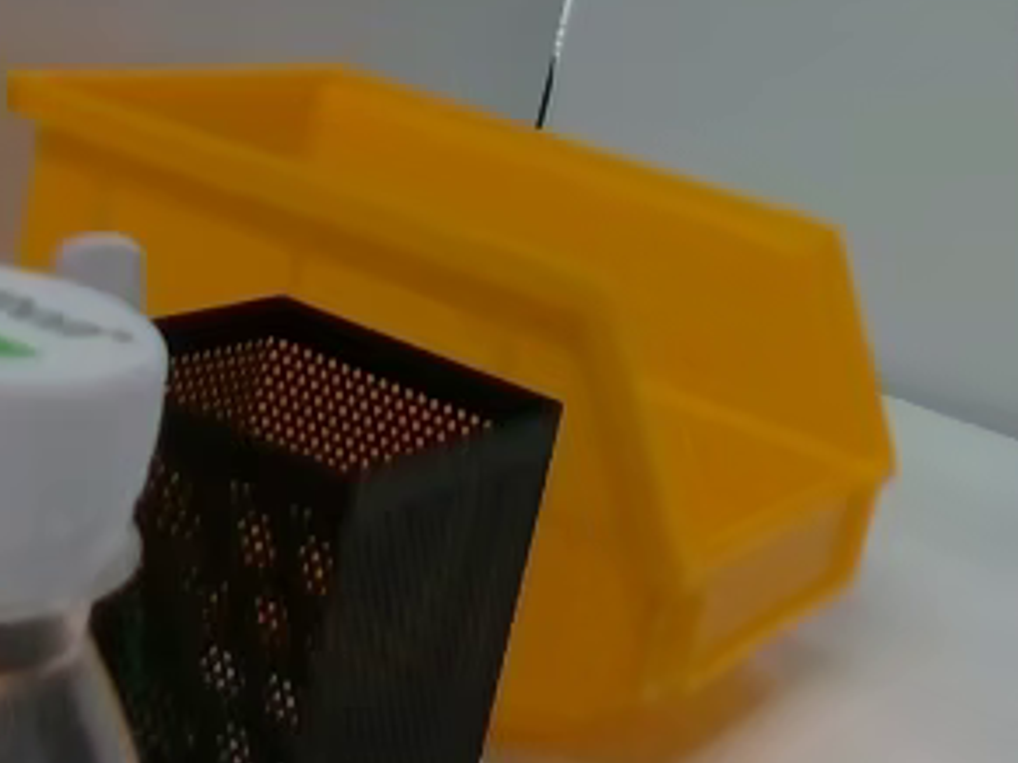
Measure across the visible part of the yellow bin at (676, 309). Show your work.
Real size ≈ 22.7 cm
Opposite edges: (255, 71), (799, 616)
Apparent size = √((799 − 255)² + (616 − 71)²) = 770 px
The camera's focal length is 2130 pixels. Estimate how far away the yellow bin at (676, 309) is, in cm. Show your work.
Distance = focal length × real size / apparent size = 2130 × 22.7 / 770 = 62.8 cm
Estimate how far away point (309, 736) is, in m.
0.366
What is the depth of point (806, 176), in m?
0.927
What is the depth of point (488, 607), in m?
0.411
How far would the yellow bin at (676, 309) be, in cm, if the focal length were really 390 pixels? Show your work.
Distance = focal length × real size / apparent size = 390 × 22.7 / 770 = 11.5 cm
